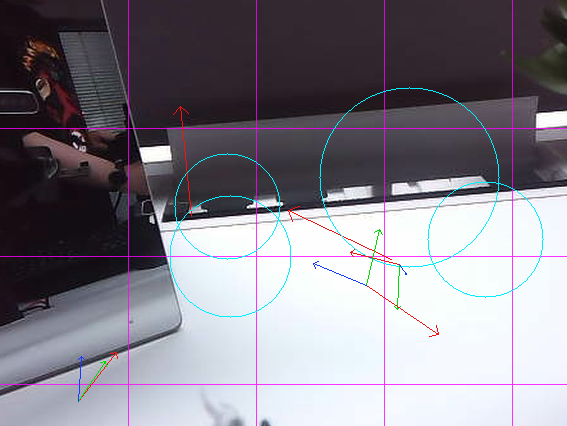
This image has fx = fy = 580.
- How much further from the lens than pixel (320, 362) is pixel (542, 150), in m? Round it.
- around 0.24 m
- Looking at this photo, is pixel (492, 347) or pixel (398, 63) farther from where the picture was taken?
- pixel (398, 63)
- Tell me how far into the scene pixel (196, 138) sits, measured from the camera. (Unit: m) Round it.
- around 0.57 m
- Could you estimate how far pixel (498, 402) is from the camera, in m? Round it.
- around 0.31 m
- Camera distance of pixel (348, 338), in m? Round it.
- around 0.37 m
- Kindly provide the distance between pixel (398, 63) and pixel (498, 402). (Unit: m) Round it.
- around 0.38 m
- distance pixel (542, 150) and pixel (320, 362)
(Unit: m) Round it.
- around 0.38 m
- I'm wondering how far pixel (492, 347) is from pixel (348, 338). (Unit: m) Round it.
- around 0.09 m
